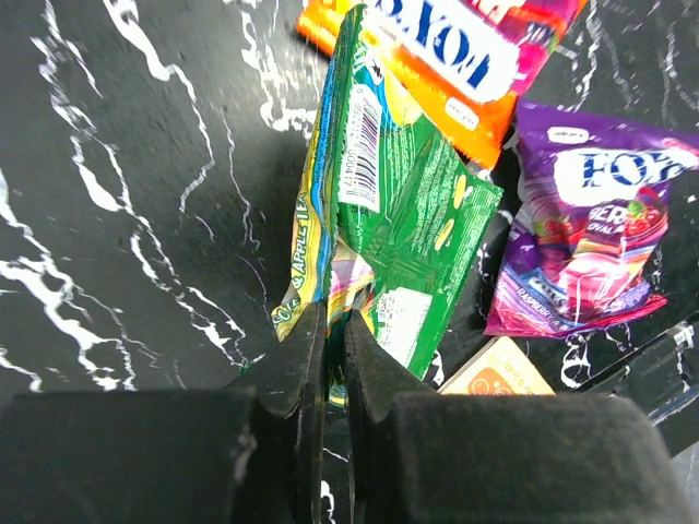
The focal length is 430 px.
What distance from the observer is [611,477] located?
1.16 inches

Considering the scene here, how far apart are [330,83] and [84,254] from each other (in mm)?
170

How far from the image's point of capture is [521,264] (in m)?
0.27

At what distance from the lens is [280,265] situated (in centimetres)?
25.4

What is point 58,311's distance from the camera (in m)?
0.23

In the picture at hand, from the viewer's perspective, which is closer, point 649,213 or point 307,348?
point 307,348

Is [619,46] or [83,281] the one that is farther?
[619,46]

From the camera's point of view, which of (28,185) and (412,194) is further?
(28,185)

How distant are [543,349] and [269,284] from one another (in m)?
0.21

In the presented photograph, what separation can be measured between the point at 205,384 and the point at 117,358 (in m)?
0.05

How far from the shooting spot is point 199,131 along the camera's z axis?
22.7 centimetres

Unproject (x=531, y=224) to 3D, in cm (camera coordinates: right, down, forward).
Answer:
(12.2, -2.6, 27.5)

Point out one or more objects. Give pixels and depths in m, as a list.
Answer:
- green packet (404, 209): 0.161 m

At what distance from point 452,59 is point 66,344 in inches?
10.47

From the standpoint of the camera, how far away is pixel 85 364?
0.24m

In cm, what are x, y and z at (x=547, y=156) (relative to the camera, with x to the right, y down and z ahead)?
(11.7, -6.1, 24.1)

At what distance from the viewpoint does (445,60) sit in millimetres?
235

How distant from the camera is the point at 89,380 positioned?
243 mm
